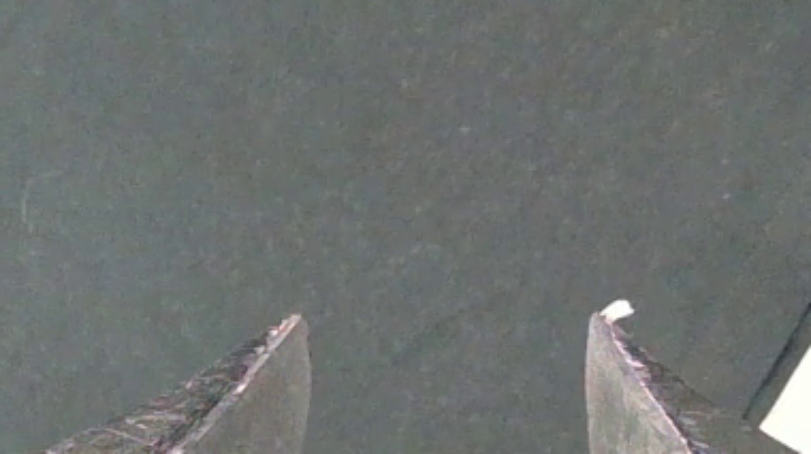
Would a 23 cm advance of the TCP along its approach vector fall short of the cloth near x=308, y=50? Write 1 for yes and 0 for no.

0

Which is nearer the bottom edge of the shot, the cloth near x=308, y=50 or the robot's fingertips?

the robot's fingertips

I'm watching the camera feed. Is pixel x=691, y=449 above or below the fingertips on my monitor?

below

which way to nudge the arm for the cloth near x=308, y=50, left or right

left

